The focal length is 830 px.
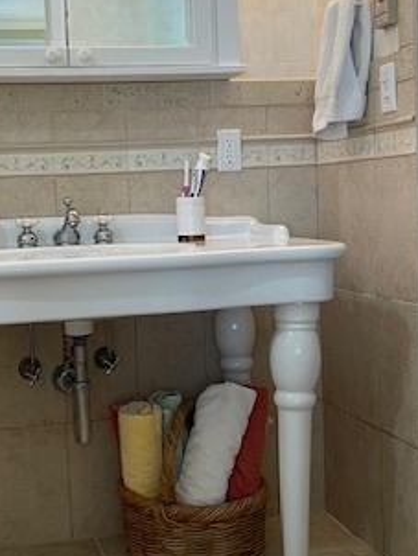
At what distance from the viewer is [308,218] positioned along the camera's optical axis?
221cm

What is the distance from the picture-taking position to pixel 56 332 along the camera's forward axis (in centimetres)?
207

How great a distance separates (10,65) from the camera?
189 cm

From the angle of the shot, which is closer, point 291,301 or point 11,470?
point 291,301

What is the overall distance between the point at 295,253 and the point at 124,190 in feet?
2.01

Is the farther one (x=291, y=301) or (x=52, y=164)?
(x=52, y=164)

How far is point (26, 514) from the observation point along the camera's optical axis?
2.09 meters

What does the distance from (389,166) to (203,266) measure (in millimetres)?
544

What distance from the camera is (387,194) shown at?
187cm

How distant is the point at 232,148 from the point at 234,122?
0.22 ft

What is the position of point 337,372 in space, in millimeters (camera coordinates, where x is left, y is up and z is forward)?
(-327, -241, 2179)

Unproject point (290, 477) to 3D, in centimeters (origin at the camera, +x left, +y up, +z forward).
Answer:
(-16, -41, 174)

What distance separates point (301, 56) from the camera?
2.17m

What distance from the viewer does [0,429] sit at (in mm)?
2051

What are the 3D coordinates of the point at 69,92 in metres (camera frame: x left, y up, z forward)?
(0.34, 0.46, 2.01)

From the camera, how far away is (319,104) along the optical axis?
2031 millimetres

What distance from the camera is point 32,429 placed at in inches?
81.6

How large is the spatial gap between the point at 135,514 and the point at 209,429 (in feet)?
0.87

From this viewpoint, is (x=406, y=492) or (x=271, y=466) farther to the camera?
(x=271, y=466)

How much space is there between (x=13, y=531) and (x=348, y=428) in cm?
88

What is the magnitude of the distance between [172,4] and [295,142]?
1.57ft
